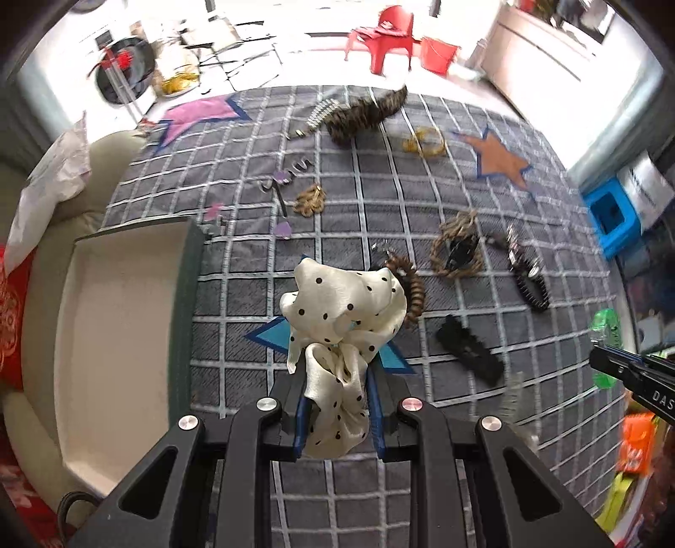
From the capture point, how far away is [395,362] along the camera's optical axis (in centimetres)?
20.7

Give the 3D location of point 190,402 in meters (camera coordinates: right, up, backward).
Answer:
(-0.131, -0.100, -0.185)

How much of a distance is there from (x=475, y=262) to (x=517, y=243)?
73 mm

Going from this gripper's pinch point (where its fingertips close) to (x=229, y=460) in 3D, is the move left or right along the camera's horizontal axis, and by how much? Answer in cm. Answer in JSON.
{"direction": "left", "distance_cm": 2.8}

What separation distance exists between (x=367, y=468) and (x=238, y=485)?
0.571 ft

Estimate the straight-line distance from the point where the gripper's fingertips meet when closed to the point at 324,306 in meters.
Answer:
0.040

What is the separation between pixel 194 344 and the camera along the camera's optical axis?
0.665 ft

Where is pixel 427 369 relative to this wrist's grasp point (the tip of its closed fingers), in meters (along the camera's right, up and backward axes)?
(0.074, -0.034, -0.074)

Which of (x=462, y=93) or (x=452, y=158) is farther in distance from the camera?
(x=462, y=93)

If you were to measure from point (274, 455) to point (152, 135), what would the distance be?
1.594 feet

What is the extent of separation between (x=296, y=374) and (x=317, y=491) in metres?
0.156

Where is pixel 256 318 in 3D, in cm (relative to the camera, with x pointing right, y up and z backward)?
(-7.1, -2.6, -21.4)

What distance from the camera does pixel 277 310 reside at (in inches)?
8.56

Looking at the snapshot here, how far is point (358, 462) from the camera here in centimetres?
17.8

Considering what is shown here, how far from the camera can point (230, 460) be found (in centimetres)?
5.1

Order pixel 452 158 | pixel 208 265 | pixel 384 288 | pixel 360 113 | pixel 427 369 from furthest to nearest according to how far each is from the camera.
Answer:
pixel 452 158, pixel 360 113, pixel 208 265, pixel 427 369, pixel 384 288

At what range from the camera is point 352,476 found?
0.174 meters

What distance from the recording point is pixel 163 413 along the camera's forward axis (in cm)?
17.8

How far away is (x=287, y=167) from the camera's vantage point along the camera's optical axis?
0.269 metres

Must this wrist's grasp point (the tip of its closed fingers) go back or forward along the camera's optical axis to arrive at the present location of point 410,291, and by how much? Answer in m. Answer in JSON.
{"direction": "forward", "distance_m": 0.085}

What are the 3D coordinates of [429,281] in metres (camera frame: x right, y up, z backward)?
(0.082, 0.006, -0.231)

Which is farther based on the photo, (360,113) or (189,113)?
(189,113)

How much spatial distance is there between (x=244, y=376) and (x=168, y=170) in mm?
288

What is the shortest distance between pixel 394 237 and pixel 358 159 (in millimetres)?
111

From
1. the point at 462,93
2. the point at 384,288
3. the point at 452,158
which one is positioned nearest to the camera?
the point at 384,288

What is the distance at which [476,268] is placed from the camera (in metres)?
0.233

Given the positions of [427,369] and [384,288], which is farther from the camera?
[427,369]
